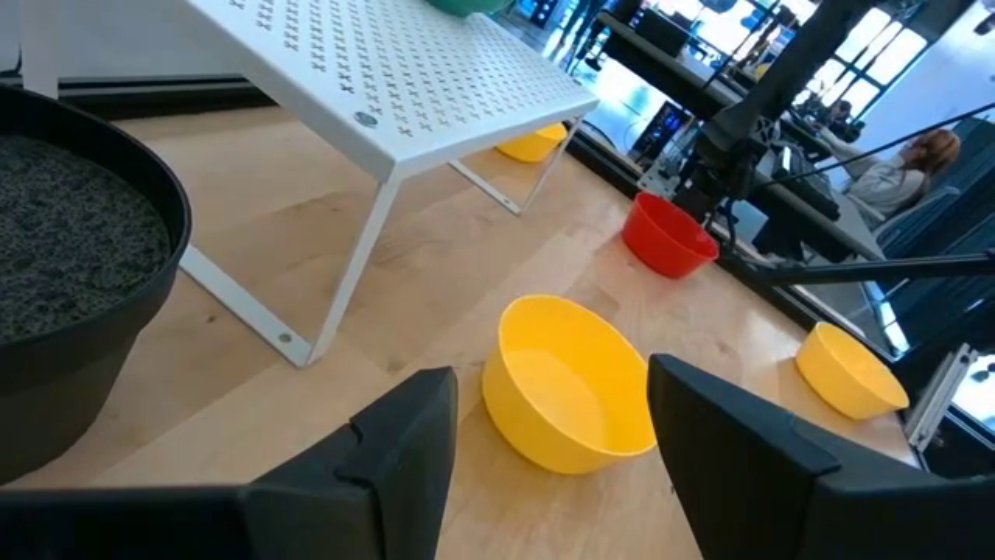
Along the approach direction, how far is the top yellow bowl at 565,372 past the fingertips? Roughly is fine. Tell me briefly.
=> About 0.22 metres.
How far is the top yellow bowl at 565,372 displaced sideways from the gripper fingers? Roughly is fine. Tell me briefly.
=> Approximately 0.03 metres to the right.
